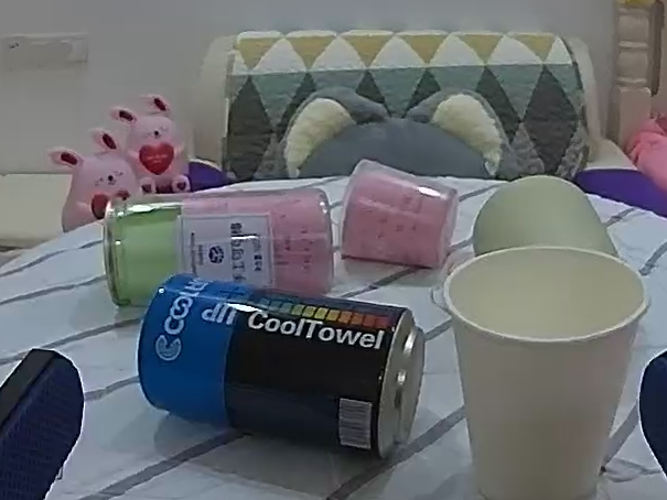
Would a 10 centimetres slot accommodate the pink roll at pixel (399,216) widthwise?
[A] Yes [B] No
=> A
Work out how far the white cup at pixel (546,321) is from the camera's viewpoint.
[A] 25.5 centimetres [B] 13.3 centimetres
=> A
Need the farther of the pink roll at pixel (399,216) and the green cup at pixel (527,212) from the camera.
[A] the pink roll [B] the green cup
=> A
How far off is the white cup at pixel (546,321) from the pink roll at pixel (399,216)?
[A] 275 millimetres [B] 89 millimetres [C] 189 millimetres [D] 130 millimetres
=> C
